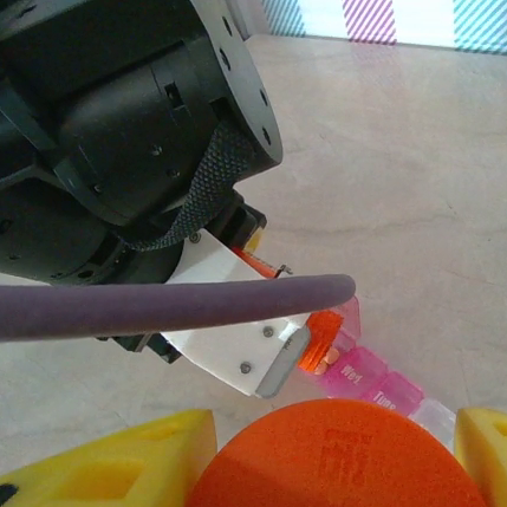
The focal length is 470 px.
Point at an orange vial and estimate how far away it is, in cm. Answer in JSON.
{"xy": [338, 475], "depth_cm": 6.8}
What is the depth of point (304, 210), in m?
0.448
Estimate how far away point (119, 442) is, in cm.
7.6
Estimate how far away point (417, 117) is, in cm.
50.6
